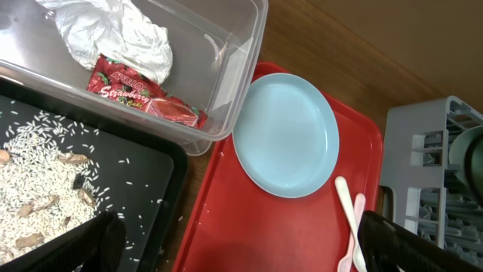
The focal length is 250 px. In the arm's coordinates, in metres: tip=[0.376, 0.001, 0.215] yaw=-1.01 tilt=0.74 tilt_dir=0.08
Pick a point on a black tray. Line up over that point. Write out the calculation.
Black tray: at (156, 168)
Spot straight below the gripper: (170, 196)
Error right in the image ~ -0.018 m
Error up in the image ~ 0.032 m
Image right, in the arm's axes = (cos(yaw), sin(yaw)) = (cos(-1.01), sin(-1.01)) = (0.532, -0.847)
Image up, in the arm's axes = (-sin(yaw), cos(yaw)) = (0.847, 0.532)
Move = error right * image right + error up * image up = -0.018 * (0.532, -0.847) + 0.032 * (0.847, 0.532) = (0.018, 0.032) m
Target = tip + move = (0.376, 0.001) + (0.018, 0.032) = (0.394, 0.033) m
Distance to move = sqrt(0.018**2 + 0.032**2) = 0.037 m
Lined up before the move (within 0.02 m)? 0.037 >= 0.02, so no
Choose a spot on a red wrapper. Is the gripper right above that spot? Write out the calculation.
Red wrapper: at (118, 83)
Spot straight below the gripper: (170, 196)
Error right in the image ~ -0.067 m
Error up in the image ~ 0.125 m
Image right, in the arm's axes = (cos(yaw), sin(yaw)) = (cos(-1.01), sin(-1.01)) = (0.532, -0.847)
Image up, in the arm's axes = (-sin(yaw), cos(yaw)) = (0.847, 0.532)
Move = error right * image right + error up * image up = -0.067 * (0.532, -0.847) + 0.125 * (0.847, 0.532) = (0.070, 0.123) m
Target = tip + move = (0.376, 0.001) + (0.070, 0.123) = (0.446, 0.124) m
Distance to move = sqrt(0.070**2 + 0.123**2) = 0.142 m
Lined up (within 0.02 m)? 0.142 >= 0.02, so no
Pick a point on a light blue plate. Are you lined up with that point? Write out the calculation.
Light blue plate: at (285, 132)
Spot straight below the gripper: (170, 196)
Error right in the image ~ 0.167 m
Error up in the image ~ 0.093 m
Image right, in the arm's axes = (cos(yaw), sin(yaw)) = (cos(-1.01), sin(-1.01)) = (0.532, -0.847)
Image up, in the arm's axes = (-sin(yaw), cos(yaw)) = (0.847, 0.532)
Move = error right * image right + error up * image up = 0.167 * (0.532, -0.847) + 0.093 * (0.847, 0.532) = (0.168, -0.092) m
Target = tip + move = (0.376, 0.001) + (0.168, -0.092) = (0.544, -0.091) m
Distance to move = sqrt(0.168**2 + (-0.092)**2) = 0.192 m
Lined up (within 0.02 m)? 0.192 >= 0.02, so no
